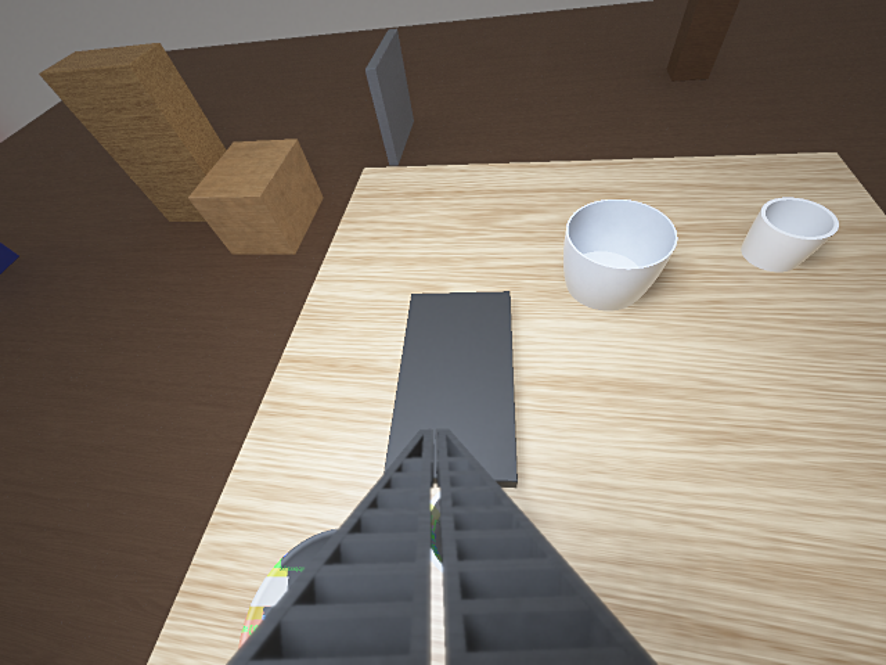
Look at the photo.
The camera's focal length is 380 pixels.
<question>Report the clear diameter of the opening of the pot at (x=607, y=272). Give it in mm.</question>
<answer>105</answer>
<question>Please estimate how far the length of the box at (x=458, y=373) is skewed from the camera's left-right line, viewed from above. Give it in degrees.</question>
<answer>86</answer>
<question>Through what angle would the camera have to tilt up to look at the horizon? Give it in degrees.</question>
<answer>55</answer>
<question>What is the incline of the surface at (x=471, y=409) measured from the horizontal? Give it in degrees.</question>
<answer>0</answer>
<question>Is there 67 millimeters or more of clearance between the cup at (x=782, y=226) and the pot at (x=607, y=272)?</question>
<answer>Yes</answer>
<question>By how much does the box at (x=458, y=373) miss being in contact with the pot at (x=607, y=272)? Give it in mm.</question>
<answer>67</answer>
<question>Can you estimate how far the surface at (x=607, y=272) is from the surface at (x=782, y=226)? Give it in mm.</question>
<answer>262</answer>
